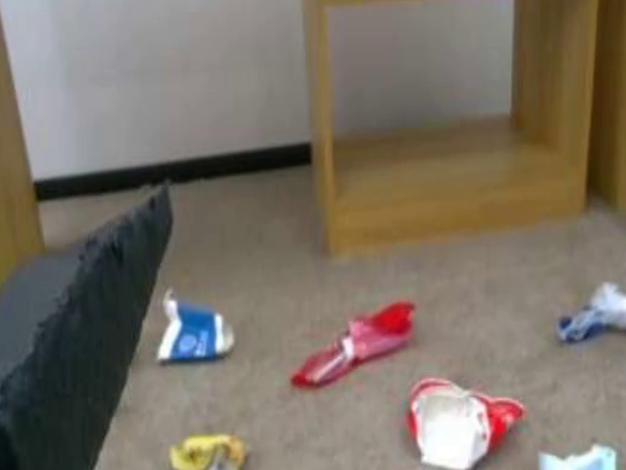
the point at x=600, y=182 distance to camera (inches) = 51.2
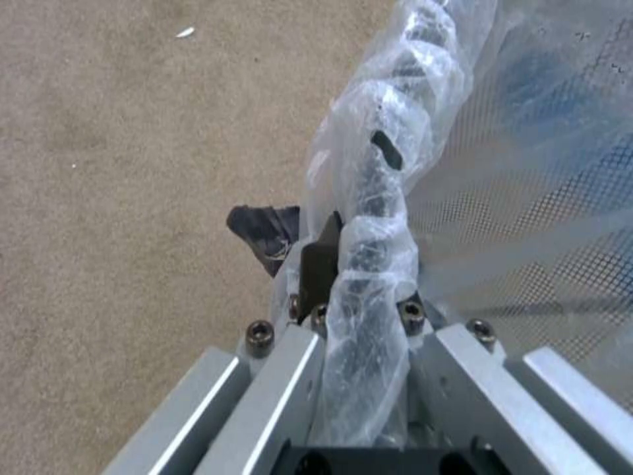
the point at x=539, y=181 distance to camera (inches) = 8.1
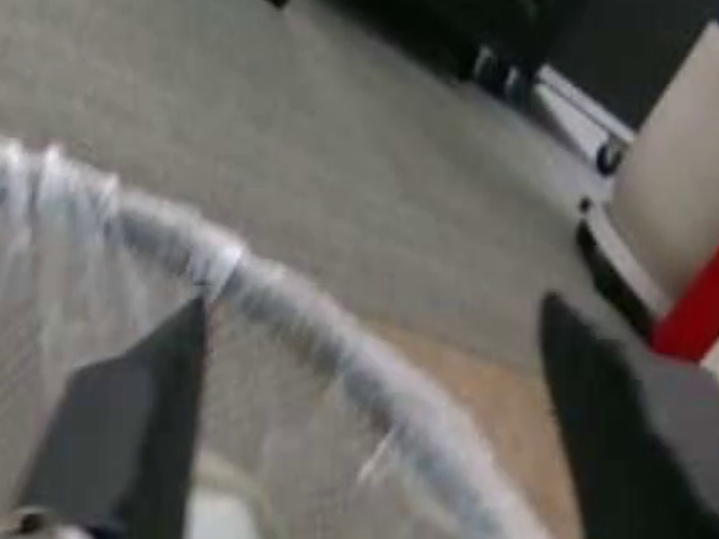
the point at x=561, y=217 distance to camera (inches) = 76.0
